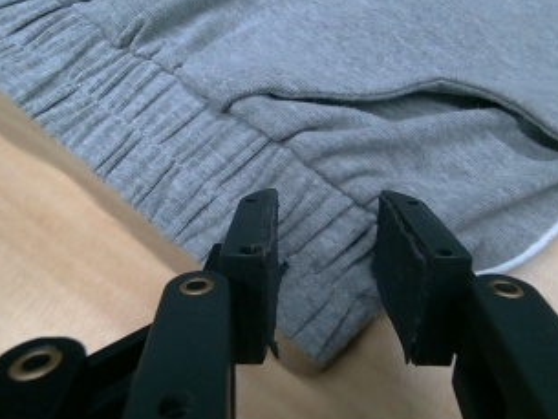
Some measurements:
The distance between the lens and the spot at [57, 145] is 13.7 cm.
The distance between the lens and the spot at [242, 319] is 7.4 cm.
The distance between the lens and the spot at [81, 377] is 5.7 cm.
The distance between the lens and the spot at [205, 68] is 14.7 cm.
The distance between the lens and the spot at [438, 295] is 7.0 cm.
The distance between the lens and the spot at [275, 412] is 9.8 cm.
